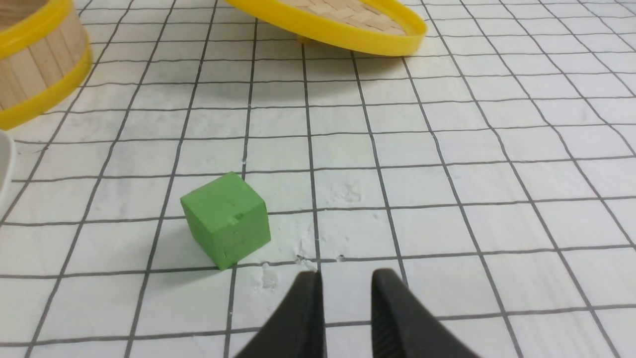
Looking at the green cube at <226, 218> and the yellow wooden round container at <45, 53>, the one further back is the yellow wooden round container.
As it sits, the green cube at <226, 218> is 3.5 cm tall.
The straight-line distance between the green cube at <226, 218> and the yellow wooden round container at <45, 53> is 23.1 cm.
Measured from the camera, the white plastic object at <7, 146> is 28.6 cm away.
